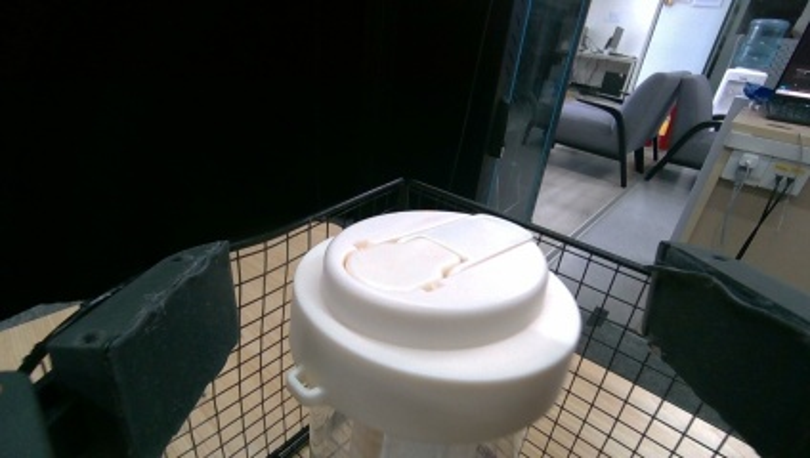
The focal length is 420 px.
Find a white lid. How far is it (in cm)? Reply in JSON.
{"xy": [434, 333], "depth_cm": 9.7}
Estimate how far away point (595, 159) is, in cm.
345.8
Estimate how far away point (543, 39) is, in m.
1.425
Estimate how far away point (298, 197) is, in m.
1.366
